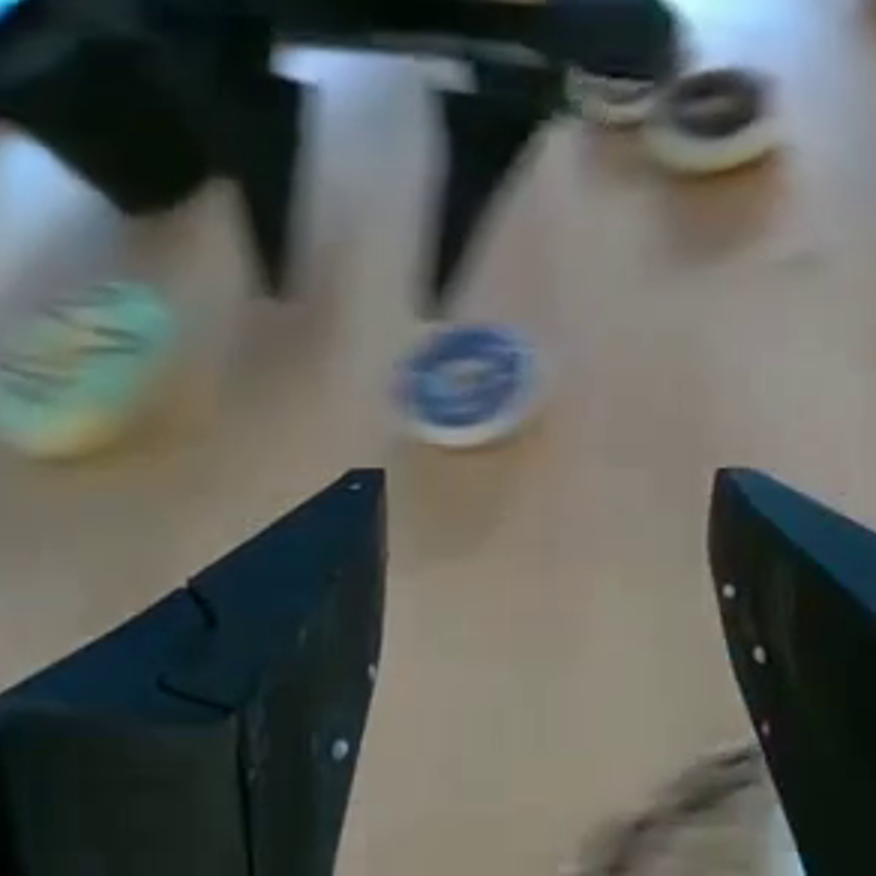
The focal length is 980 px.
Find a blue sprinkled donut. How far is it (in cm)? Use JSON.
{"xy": [469, 382], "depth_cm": 34.5}
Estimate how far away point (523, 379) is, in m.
0.340
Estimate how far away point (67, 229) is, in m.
0.535
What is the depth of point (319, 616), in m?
0.071
